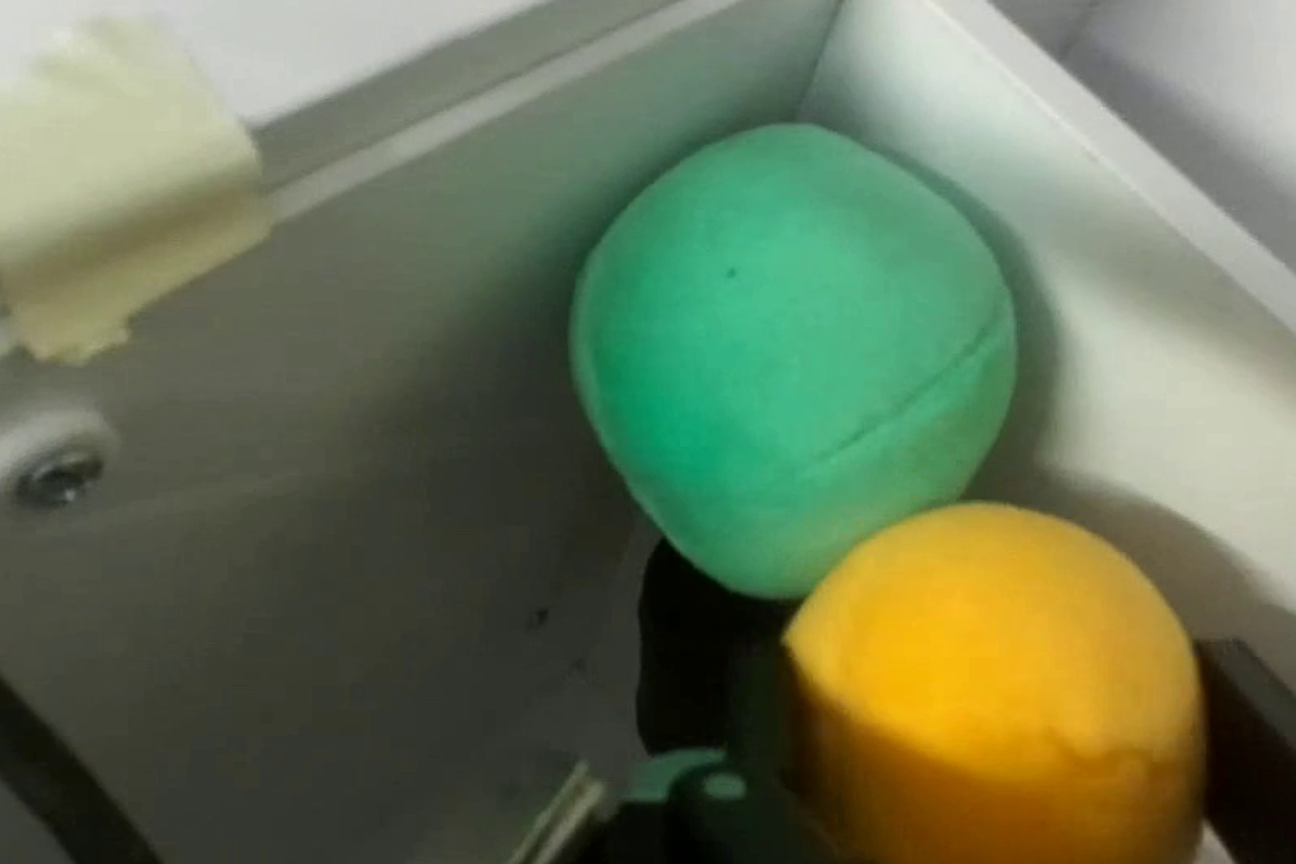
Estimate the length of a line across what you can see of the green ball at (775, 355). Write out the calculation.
Real span: about 6.1 cm
Endpoints: (611, 460), (977, 228)
Span in pixels = sqrt((977 - 611)^2 + (460 - 228)^2) = 433 px
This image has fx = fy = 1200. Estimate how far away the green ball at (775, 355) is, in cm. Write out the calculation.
Distance from the camera = focal length * real span / span in pixels = 1200 * 6.1 / 433 = 16.9 cm
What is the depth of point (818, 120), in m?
0.19
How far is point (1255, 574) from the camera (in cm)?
17.9
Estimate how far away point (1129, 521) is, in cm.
18.9
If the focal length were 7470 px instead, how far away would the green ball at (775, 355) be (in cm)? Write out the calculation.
Distance from the camera = focal length * real span / span in pixels = 7470 * 6.1 / 433 = 105.2 cm
